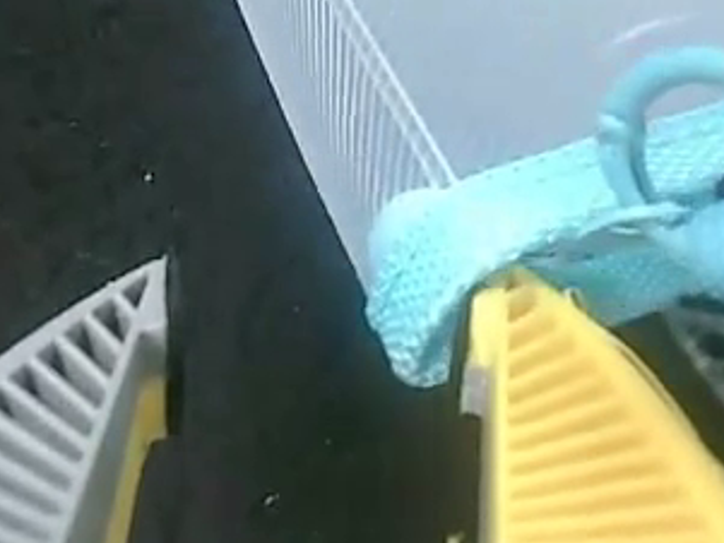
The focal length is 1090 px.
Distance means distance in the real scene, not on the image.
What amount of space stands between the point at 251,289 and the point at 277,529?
41mm

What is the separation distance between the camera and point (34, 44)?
213 millimetres

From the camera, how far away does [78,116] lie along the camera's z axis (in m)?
0.21

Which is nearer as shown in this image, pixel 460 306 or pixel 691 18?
pixel 460 306

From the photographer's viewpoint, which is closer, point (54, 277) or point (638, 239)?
point (638, 239)

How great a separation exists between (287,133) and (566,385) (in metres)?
0.11

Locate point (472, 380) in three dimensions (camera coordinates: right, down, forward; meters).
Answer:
(0.011, 0.011, 0.112)

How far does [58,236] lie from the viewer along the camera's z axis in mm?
198

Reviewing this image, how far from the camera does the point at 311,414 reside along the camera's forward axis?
7.35 inches

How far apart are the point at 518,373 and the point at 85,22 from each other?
143 mm

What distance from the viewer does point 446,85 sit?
0.20m

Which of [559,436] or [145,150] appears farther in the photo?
[145,150]

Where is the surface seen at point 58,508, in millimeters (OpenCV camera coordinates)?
(-25, 19, 91)

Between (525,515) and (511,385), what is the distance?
1.7 cm

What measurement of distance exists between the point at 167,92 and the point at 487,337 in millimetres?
116

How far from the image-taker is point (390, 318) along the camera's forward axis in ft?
0.43

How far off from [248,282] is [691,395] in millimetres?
104

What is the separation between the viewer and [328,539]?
18.0 cm

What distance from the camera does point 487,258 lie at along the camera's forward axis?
0.12 meters

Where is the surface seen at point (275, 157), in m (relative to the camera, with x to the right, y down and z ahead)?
(-0.016, -0.021, 0.205)

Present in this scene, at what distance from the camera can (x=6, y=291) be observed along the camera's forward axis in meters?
0.19
